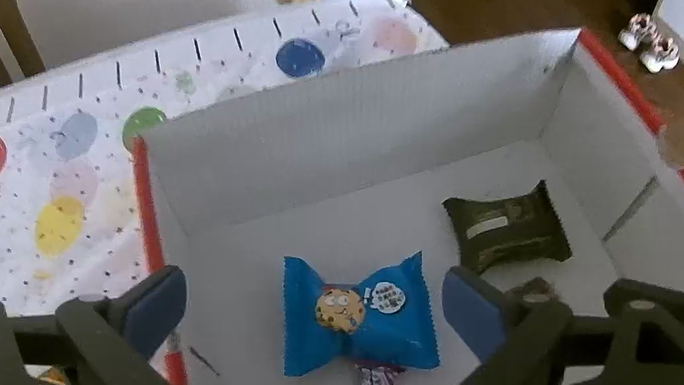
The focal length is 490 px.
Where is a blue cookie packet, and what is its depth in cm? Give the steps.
Location: (380, 321)
Edge pixels: (285, 316), (430, 311)
Apparent size = √((430 - 285)² + (316 - 311)²) = 145 px
Real size ≈ 7.9 cm
Depth = focal length × real size / apparent size = 490 × 7.9 / 145 = 26.7 cm
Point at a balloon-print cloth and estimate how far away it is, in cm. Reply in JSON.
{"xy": [16, 200], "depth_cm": 33.6}
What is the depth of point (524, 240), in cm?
27.8
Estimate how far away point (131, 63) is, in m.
0.42
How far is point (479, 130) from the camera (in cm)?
32.1
